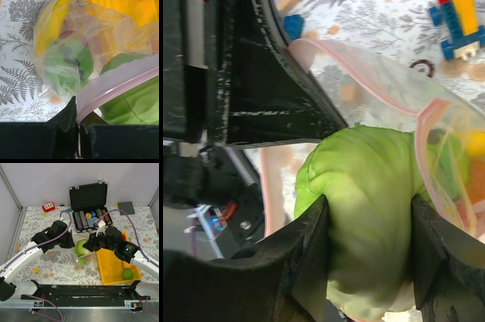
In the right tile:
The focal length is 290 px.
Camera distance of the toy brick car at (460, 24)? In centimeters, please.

Approx. 34.5 centimeters.

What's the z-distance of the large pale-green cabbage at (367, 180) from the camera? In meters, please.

Approx. 0.125 meters.

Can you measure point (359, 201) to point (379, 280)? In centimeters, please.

Approx. 3.4 centimeters.

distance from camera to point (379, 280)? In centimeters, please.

Approx. 11.9 centimeters.

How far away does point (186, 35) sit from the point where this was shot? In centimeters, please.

Approx. 12.9 centimeters.

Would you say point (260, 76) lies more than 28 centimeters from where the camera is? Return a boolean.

False

